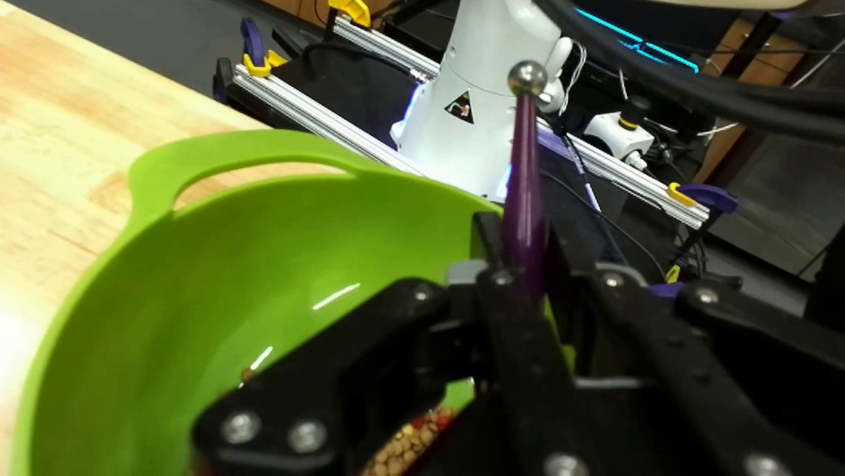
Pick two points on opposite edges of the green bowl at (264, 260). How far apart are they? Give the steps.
Actual size ≈ 14.7 cm
Edge pixels: (15, 429), (370, 160)
Size in the image = √((370 − 15)² + (429 − 160)²) = 445 px
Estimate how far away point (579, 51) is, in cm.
89.1
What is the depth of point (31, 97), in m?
0.332
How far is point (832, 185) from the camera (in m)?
2.219
